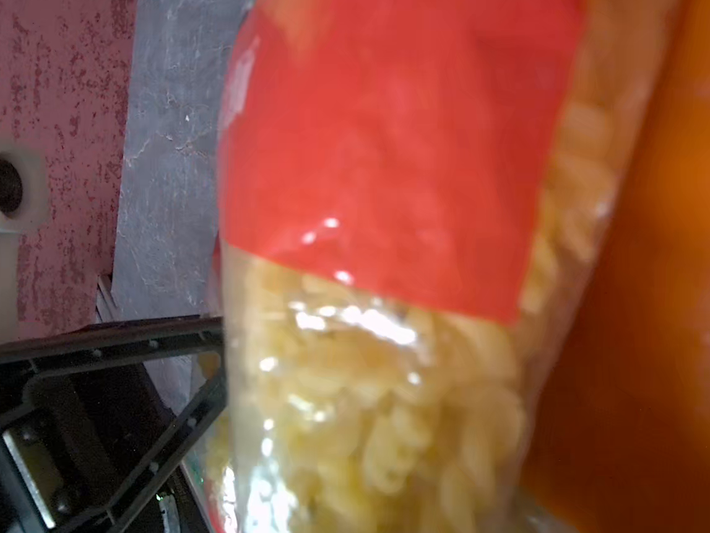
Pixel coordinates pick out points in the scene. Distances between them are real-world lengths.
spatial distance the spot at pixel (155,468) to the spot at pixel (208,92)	22 cm
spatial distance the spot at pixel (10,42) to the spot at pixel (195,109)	25 cm
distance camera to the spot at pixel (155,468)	13 cm
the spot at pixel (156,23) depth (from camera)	34 cm
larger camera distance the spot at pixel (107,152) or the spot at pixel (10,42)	the spot at pixel (107,152)
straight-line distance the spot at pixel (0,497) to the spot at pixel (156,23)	34 cm
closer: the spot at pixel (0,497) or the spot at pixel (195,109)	the spot at pixel (0,497)
